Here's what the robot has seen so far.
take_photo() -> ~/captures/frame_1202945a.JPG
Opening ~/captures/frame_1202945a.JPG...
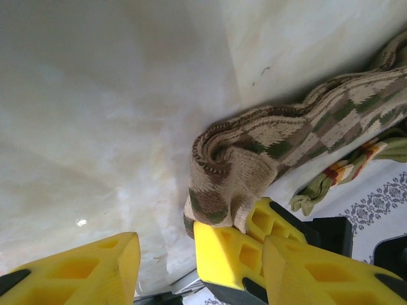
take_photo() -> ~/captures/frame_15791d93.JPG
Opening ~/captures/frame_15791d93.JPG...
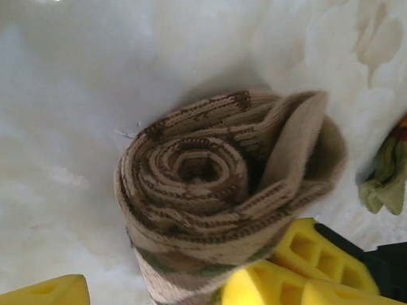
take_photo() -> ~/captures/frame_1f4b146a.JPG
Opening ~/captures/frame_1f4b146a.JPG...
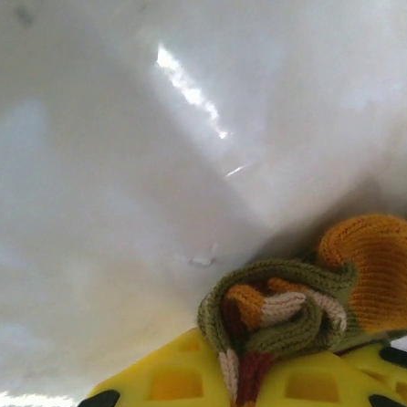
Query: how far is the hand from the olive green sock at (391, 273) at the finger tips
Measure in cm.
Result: 4.3 centimeters
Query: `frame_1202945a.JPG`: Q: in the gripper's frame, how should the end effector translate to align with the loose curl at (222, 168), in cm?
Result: 0.7 centimeters right, 2.9 centimeters up
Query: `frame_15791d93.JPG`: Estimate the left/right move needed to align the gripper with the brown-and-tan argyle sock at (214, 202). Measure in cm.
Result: 0.5 centimeters right
